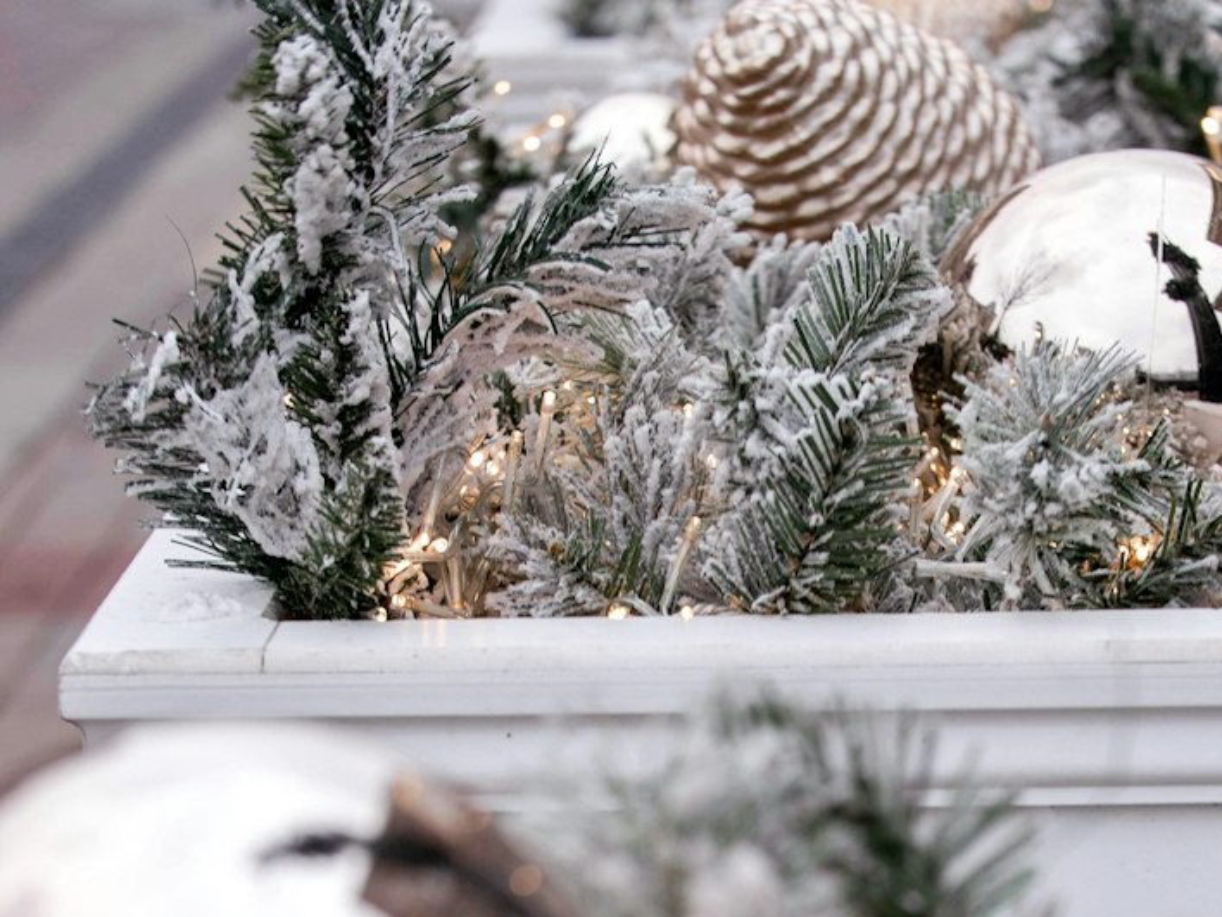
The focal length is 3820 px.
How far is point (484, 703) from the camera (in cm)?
140.2
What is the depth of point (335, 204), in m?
1.37
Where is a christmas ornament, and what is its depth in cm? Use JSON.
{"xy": [1155, 271], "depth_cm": 150.8}
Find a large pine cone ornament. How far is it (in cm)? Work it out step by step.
Pixel: (839, 114)
Opposite edges: (684, 97), (1029, 135)
Size in the image = √((1029 − 684)² + (135 − 97)²) = 347 px
Actual size ≈ 15.3 cm
Depth = focal length × actual size / size in the image = 3820 × 15.3 / 347 = 168.4 cm
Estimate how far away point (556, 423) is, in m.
1.53
